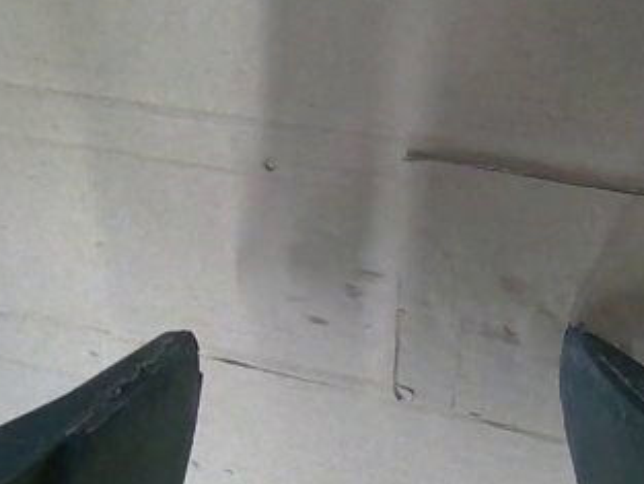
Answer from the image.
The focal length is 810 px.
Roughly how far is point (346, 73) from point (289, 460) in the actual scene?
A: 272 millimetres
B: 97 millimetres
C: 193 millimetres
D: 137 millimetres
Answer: B
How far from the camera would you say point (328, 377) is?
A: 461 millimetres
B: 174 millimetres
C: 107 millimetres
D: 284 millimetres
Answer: B
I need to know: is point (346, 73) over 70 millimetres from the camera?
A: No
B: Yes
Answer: B
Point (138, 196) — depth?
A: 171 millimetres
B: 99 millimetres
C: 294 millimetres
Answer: A
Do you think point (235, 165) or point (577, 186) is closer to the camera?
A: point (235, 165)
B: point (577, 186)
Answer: B
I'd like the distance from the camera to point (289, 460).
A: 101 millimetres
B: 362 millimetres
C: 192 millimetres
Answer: C
